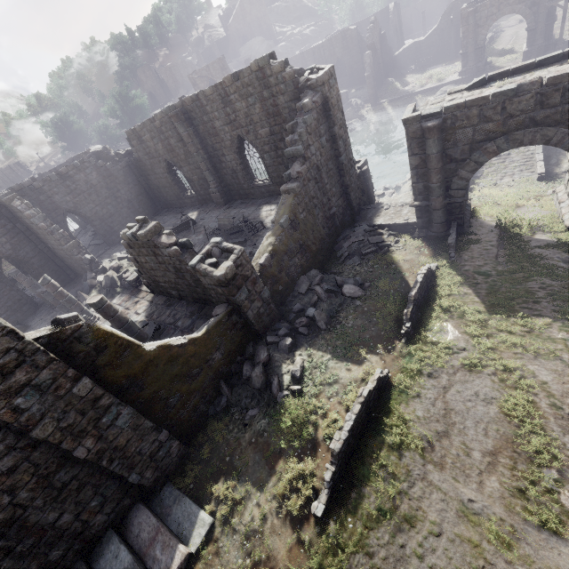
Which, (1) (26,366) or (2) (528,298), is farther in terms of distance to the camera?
(2) (528,298)

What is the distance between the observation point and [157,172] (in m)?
24.0

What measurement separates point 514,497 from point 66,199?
2893 centimetres

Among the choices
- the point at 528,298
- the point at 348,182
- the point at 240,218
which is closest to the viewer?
the point at 528,298

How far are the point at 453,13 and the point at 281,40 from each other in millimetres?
49094

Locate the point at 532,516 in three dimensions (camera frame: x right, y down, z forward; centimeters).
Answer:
(461, 430, 528)

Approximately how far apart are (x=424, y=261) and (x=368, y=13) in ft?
262

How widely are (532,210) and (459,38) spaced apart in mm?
40589

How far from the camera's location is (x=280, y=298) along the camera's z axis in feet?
40.2

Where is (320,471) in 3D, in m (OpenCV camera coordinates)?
(0.92, 4.79, 7.28)

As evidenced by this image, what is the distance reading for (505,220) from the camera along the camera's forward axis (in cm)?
1241

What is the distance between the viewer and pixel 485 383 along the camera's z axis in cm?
738

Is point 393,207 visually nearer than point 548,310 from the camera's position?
No

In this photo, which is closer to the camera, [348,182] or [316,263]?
[316,263]

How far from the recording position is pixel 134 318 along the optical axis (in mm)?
14250

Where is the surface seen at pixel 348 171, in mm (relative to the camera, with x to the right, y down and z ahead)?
(3489, -6135, 15398)

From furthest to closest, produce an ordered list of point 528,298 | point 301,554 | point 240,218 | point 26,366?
point 240,218, point 528,298, point 301,554, point 26,366

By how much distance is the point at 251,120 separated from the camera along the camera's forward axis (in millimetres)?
16000

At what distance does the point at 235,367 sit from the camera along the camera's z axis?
10.3 m

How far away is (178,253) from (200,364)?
4038 mm

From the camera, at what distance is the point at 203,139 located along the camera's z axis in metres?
18.9

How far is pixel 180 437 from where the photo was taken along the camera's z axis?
352 inches

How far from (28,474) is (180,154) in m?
20.3
